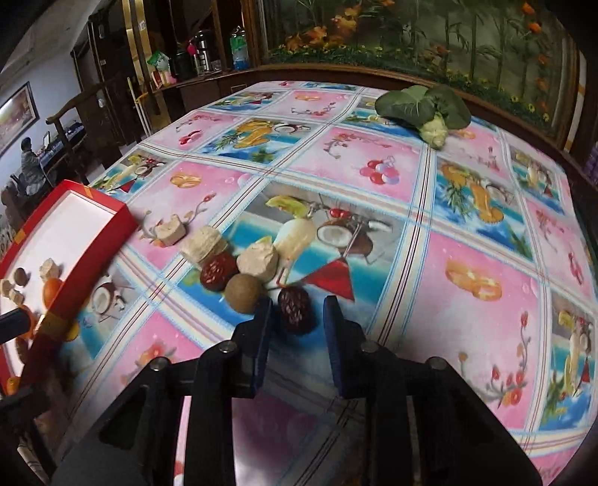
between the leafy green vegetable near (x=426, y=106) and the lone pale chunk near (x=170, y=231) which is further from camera The leafy green vegetable sits farther back.
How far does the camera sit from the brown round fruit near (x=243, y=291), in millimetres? Around 122 mm.
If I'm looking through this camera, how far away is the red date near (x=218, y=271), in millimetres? It's about 131 mm away.
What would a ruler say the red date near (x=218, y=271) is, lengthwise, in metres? close to 0.027 m
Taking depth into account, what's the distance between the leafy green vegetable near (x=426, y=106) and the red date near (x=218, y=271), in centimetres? They're about 30.6 cm apart.
